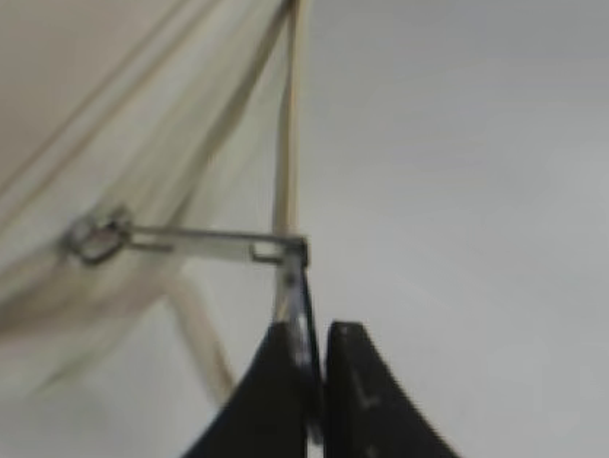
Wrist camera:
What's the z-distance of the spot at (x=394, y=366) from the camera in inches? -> 8.2
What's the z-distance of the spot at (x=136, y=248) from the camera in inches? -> 8.6
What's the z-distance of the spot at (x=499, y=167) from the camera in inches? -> 8.8
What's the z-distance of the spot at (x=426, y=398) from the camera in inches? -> 8.2
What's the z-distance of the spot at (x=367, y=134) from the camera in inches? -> 8.7
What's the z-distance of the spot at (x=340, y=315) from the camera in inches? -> 8.3
